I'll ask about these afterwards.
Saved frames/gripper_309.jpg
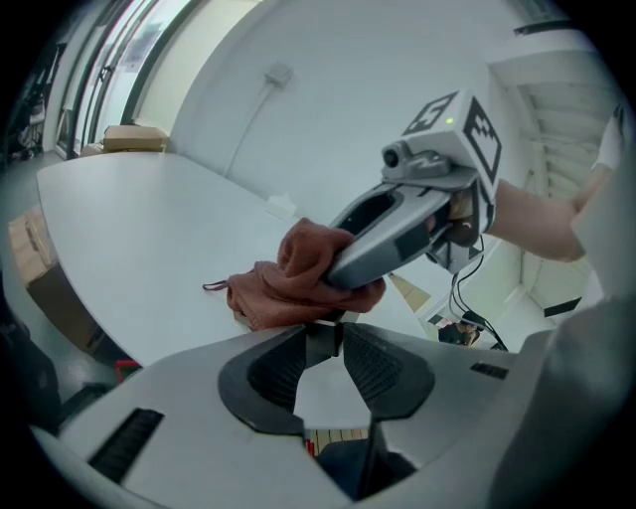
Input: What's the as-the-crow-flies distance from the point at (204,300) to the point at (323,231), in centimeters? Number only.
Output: 16.5
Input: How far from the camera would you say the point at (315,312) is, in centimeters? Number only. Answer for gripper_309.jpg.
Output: 10.4
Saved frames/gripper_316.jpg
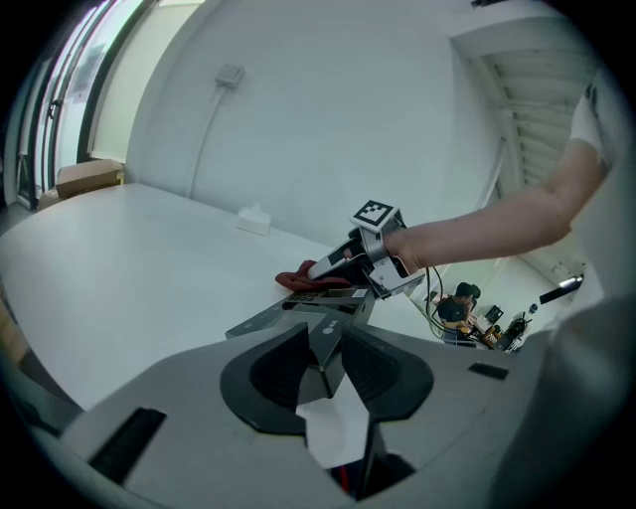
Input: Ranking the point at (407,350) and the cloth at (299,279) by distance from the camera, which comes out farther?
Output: cloth at (299,279)
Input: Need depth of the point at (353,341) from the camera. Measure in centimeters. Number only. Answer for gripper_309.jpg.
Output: 8.0
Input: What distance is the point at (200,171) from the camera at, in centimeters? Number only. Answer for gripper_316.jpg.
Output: 44.9
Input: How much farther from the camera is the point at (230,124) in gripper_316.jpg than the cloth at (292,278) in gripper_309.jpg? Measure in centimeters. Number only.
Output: 29.1
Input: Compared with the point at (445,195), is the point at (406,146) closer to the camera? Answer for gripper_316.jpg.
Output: yes
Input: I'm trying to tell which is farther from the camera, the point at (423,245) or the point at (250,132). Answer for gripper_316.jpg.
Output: point at (250,132)
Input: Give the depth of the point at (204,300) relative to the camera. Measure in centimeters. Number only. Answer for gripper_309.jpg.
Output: 15.0
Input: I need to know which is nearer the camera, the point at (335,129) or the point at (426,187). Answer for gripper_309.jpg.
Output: point at (426,187)
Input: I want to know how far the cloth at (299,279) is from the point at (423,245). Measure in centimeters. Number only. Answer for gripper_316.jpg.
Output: 20.6
